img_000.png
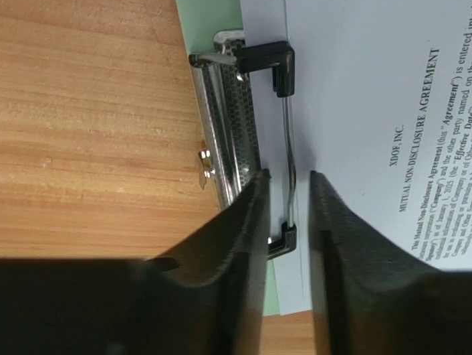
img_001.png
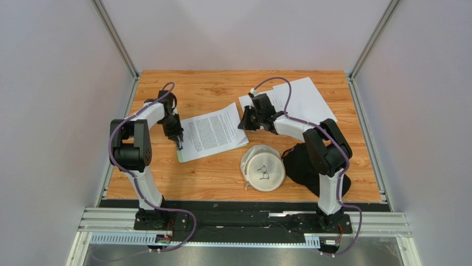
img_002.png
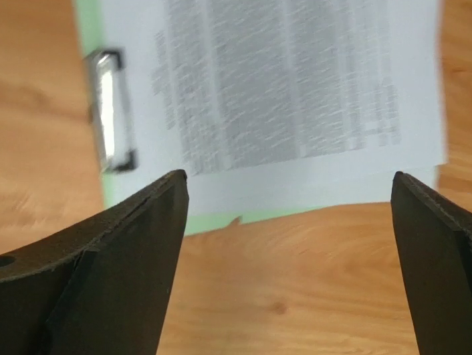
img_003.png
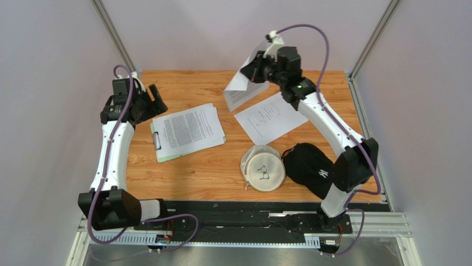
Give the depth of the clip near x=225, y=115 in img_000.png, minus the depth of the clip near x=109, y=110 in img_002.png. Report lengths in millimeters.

-215mm

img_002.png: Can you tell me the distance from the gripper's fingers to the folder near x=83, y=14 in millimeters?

265mm

